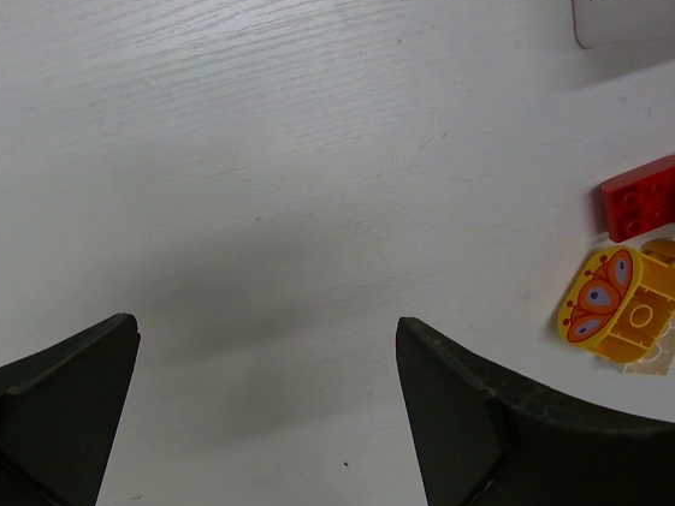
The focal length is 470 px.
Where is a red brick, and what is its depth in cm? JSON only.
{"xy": [641, 198], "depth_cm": 25.8}
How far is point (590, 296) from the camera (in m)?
0.27
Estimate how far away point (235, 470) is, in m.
0.31
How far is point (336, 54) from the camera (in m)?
0.24
